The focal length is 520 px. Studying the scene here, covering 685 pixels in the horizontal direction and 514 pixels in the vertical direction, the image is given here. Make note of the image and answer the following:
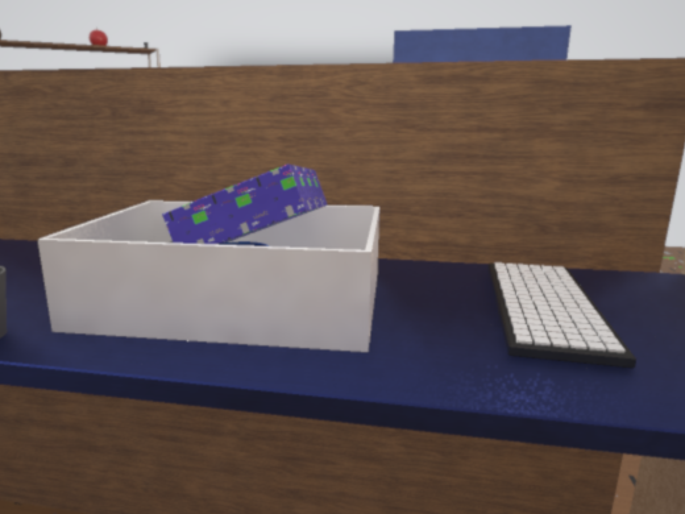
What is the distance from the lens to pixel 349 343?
60.5cm

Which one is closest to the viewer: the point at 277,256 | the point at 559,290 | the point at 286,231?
the point at 277,256

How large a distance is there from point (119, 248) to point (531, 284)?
1.947 ft

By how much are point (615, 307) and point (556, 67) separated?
48.9 centimetres

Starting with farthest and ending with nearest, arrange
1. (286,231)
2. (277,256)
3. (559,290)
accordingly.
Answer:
(286,231) → (559,290) → (277,256)

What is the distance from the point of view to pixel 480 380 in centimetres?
54.6

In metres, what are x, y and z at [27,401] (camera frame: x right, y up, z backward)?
(-0.882, -0.403, -1.401)

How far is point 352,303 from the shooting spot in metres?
0.592

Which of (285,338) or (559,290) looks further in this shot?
(559,290)

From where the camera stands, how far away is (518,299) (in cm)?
75.0

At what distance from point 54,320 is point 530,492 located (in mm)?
1116

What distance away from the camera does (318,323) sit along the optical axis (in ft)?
1.976

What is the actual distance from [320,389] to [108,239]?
433 millimetres

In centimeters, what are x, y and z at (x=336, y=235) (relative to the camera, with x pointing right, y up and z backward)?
(-1.0, 3.6, -87.5)

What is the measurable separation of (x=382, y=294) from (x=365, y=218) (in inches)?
5.40

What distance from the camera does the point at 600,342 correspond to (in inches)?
23.91

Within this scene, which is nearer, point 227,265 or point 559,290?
point 227,265

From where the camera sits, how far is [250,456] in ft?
4.383

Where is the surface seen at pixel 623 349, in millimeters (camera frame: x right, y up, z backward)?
(308, -102, -587)

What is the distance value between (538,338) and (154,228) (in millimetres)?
644

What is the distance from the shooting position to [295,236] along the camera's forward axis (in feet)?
2.896

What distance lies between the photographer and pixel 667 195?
3.403ft
